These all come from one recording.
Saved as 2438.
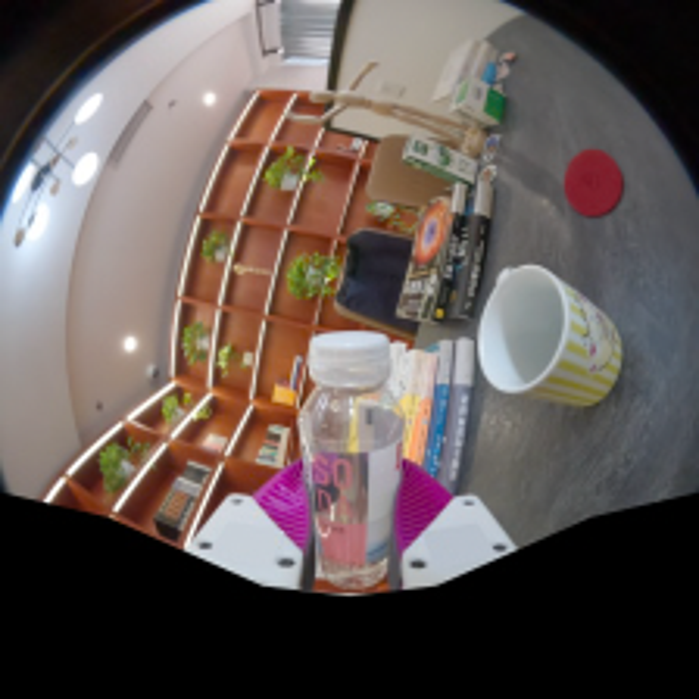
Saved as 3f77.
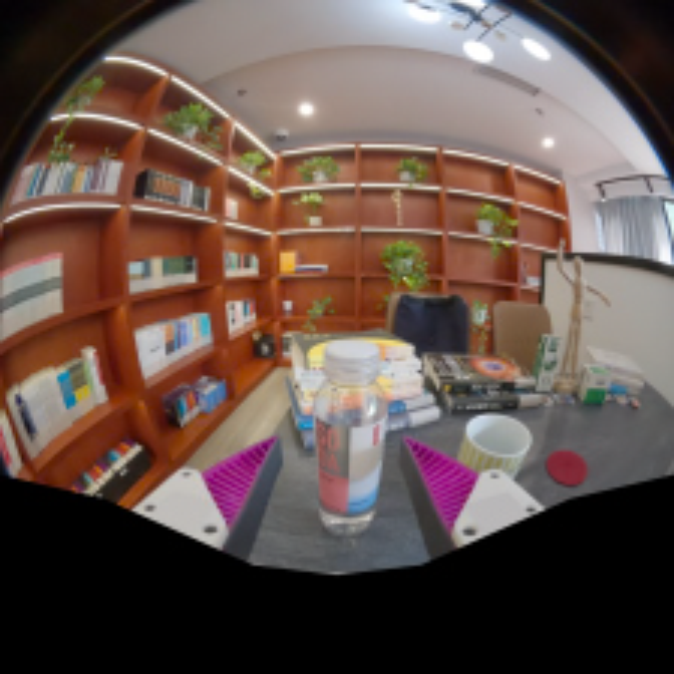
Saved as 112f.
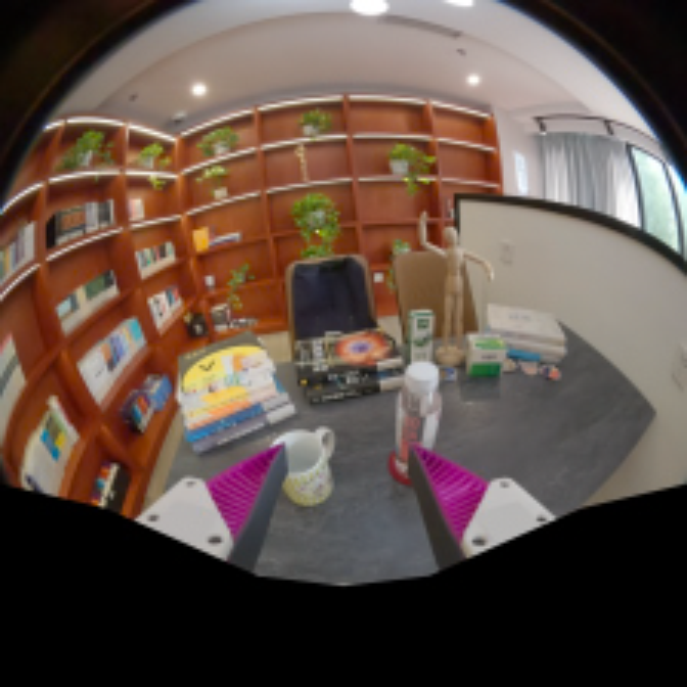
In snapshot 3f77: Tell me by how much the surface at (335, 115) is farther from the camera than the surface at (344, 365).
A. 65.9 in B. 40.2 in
A
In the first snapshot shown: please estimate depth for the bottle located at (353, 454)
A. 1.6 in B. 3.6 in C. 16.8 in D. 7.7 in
B
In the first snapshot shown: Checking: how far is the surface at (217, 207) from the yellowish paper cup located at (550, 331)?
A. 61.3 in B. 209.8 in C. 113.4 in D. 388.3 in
C
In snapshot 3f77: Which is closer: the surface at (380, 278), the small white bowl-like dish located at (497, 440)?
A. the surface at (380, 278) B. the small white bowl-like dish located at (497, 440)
B
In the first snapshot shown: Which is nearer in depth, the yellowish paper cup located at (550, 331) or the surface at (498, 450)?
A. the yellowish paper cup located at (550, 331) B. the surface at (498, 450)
A
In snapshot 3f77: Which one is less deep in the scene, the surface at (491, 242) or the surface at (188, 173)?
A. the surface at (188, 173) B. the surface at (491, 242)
A
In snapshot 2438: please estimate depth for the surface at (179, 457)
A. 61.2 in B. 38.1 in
A
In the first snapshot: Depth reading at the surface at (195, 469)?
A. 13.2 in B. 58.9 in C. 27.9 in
B
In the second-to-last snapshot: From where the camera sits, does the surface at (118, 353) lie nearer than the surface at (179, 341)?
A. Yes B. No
A
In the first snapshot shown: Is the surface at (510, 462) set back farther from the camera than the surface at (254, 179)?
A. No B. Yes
A
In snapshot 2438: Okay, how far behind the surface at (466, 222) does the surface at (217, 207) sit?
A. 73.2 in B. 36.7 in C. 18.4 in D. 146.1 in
A
